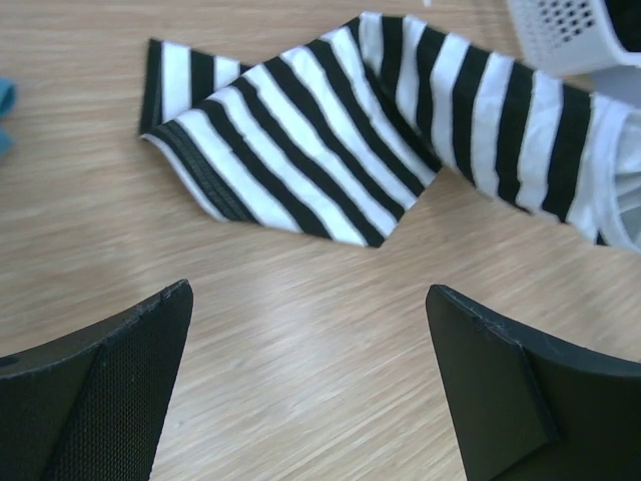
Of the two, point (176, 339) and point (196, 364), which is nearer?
point (176, 339)

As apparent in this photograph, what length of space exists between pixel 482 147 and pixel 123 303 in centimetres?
28.8

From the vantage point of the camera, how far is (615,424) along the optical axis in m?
0.058

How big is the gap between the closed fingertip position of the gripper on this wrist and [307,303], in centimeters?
16.2

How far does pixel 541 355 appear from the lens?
78 millimetres

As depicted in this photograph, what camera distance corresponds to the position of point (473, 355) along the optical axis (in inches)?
4.22

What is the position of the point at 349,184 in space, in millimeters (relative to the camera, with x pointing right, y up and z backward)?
(23, 49, -334)

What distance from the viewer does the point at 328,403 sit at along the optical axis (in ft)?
0.996

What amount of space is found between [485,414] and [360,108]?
0.989 ft

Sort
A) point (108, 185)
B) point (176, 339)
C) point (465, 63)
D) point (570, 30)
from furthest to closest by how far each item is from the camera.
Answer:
point (570, 30) > point (465, 63) > point (108, 185) > point (176, 339)

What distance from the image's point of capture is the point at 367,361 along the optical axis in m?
0.326

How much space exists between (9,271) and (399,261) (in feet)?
0.930

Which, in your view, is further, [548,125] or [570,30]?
[570,30]

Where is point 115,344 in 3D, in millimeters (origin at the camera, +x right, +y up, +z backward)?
(-48, -24, -91)

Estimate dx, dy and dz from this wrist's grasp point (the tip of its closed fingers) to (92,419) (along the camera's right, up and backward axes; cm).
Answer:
(-4.4, -1.9, 6.8)

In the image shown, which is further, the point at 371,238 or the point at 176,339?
the point at 371,238

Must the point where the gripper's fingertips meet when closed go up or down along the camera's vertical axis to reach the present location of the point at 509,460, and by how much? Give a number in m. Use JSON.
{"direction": "down", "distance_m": 0.031}

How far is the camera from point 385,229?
1.136ft

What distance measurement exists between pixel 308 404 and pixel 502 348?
0.765 feet

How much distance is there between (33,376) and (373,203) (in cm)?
30.0

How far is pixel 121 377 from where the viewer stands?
0.094 meters

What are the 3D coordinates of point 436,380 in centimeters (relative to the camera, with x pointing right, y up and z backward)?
(10.4, -12.5, -35.6)

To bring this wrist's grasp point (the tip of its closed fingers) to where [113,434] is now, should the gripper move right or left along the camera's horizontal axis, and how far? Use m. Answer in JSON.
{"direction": "left", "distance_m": 0.045}

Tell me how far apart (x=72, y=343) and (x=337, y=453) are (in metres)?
0.264

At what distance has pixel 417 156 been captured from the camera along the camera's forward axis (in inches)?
14.76

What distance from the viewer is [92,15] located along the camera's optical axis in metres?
0.267

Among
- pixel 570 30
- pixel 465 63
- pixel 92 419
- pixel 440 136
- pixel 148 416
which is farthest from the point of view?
pixel 570 30
